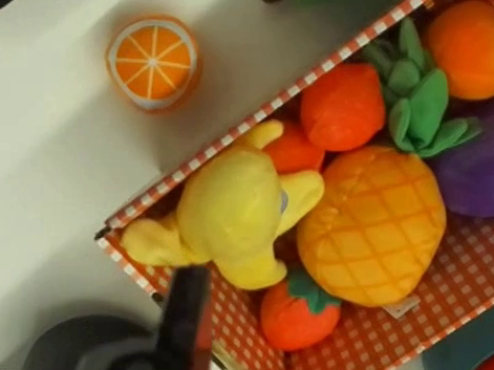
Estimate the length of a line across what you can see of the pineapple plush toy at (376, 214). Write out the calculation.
True span ≈ 14.5 cm
Opposite edges: (344, 299), (434, 65)
Span in pixels = √((434 - 344)² + (299 - 65)²) = 251 px
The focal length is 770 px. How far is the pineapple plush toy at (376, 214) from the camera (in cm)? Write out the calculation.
Depth = focal length × true span / span in pixels = 770 × 14.5 / 251 = 44.5 cm
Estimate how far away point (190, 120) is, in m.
0.489
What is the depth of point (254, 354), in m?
0.474
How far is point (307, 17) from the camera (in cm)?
46.9
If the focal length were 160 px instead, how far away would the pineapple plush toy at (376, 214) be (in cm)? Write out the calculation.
Depth = focal length × true span / span in pixels = 160 × 14.5 / 251 = 9.2 cm
